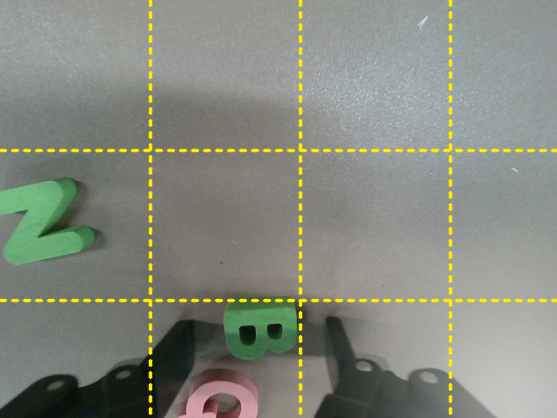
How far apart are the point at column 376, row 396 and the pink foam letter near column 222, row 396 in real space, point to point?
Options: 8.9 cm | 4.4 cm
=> 8.9 cm
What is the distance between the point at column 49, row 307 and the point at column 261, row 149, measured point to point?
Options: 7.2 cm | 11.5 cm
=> 11.5 cm
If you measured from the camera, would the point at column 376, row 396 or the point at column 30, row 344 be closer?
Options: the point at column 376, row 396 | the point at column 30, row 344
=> the point at column 376, row 396
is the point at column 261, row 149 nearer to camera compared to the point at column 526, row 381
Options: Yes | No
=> Yes
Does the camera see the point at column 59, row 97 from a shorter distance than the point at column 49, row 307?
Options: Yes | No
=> Yes
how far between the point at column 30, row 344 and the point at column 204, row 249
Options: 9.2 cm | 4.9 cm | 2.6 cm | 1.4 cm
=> 9.2 cm
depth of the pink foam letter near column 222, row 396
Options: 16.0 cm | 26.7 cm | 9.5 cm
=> 16.0 cm
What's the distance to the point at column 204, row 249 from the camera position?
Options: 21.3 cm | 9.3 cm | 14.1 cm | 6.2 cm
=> 14.1 cm
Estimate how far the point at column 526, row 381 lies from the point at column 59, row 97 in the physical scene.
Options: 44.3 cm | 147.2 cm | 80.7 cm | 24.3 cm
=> 24.3 cm
